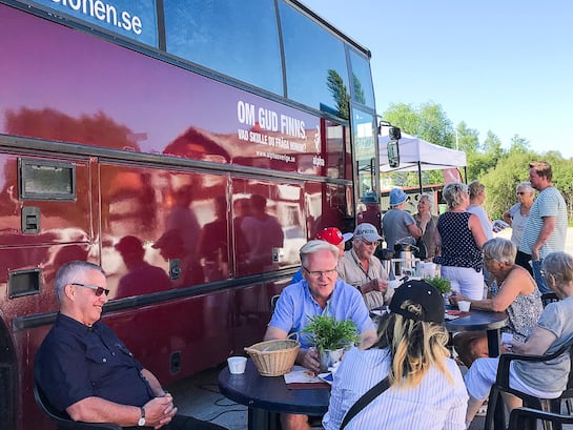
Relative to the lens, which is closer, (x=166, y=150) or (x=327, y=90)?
(x=166, y=150)

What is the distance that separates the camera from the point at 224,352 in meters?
4.95

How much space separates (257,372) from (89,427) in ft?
2.81

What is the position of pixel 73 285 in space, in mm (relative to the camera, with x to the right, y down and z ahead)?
(-1024, 337, 2896)

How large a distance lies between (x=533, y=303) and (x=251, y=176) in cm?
251

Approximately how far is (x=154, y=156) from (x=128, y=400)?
1.78 meters

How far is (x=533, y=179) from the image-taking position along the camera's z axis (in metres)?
6.24

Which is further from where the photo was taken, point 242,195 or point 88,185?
point 242,195

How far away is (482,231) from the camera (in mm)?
5616

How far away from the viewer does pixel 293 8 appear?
6374 millimetres

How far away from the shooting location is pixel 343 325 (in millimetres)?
2983

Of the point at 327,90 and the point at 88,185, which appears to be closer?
the point at 88,185

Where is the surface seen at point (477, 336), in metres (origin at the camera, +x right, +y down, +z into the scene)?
(1.53, 0.98, 4.90)

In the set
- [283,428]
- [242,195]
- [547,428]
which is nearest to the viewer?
[283,428]

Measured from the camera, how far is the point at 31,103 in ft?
10.7

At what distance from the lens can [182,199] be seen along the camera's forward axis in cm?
444

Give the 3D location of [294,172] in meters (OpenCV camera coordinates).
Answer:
(0.08, -0.43, 6.18)

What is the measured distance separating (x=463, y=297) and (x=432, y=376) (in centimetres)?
338

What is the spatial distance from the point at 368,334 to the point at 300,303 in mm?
459

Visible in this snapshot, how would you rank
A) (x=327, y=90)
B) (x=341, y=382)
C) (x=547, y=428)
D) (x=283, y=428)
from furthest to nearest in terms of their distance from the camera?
(x=327, y=90)
(x=547, y=428)
(x=283, y=428)
(x=341, y=382)

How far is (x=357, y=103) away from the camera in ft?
26.0

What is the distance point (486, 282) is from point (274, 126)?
360cm

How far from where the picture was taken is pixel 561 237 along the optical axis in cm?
624
